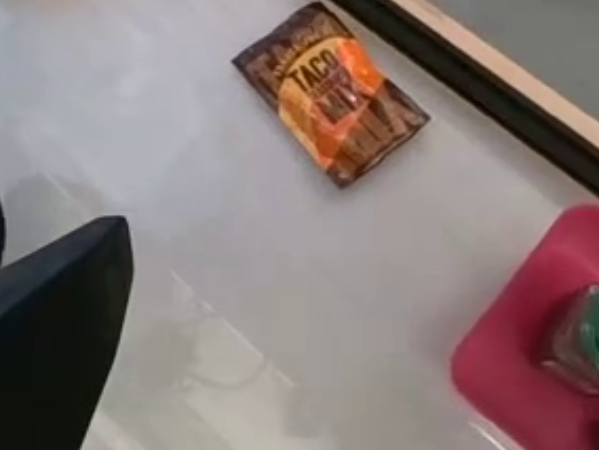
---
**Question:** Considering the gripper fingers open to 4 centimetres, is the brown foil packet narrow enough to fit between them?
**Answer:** No.

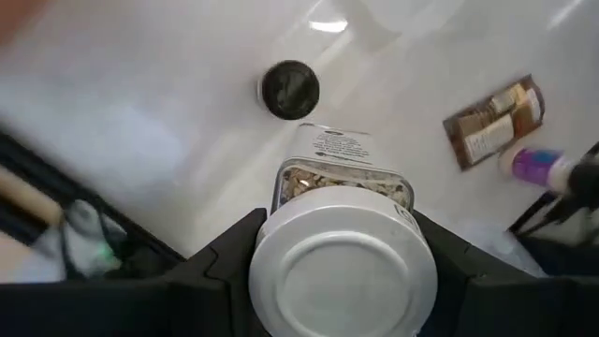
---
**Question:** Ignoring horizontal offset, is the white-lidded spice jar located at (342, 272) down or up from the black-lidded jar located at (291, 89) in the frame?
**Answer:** Down.

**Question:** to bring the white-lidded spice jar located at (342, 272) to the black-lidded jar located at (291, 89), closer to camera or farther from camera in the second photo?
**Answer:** Farther.

